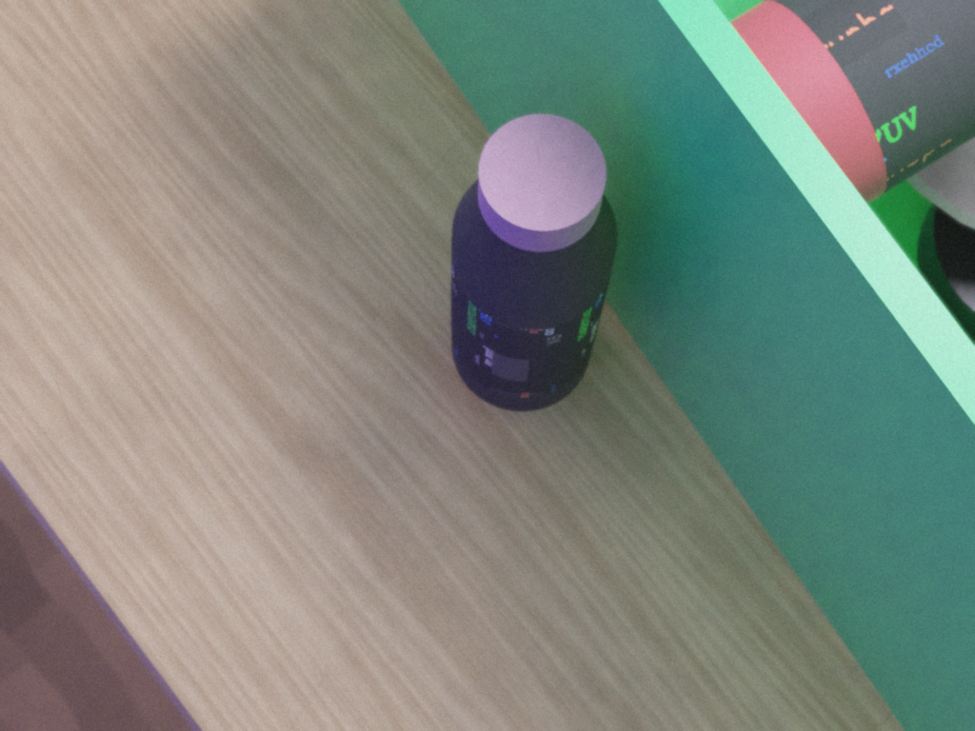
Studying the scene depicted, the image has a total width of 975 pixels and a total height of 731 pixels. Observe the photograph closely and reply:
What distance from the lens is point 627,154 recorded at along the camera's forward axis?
1.427 ft

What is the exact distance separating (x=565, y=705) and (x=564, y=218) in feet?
0.521

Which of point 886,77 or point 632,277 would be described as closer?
point 886,77

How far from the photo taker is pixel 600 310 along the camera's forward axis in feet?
1.519

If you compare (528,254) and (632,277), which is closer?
(528,254)

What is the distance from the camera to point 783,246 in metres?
0.376

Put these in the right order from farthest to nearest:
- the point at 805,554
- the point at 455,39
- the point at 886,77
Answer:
1. the point at 455,39
2. the point at 805,554
3. the point at 886,77

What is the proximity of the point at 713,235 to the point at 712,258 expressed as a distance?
0.010 metres

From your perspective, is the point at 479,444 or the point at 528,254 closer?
the point at 528,254

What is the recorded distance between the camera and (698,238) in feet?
1.383

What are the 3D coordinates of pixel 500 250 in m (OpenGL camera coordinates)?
(0.003, 0.028, -0.415)

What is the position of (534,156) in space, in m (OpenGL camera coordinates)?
(0.011, 0.049, -0.401)

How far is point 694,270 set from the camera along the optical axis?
17.20 inches

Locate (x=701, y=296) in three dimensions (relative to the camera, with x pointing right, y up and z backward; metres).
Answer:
(0.055, 0.018, -0.443)

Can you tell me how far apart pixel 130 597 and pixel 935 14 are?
0.893 ft

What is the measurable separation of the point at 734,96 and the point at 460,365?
6.67 inches

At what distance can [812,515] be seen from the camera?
45.7cm

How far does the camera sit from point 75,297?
521 mm

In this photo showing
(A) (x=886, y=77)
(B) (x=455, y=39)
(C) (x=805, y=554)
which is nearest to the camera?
(A) (x=886, y=77)

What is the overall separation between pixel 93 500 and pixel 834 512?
0.214m

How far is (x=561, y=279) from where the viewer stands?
421 mm

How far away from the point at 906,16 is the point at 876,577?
0.462ft

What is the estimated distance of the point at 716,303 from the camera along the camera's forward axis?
17.13 inches
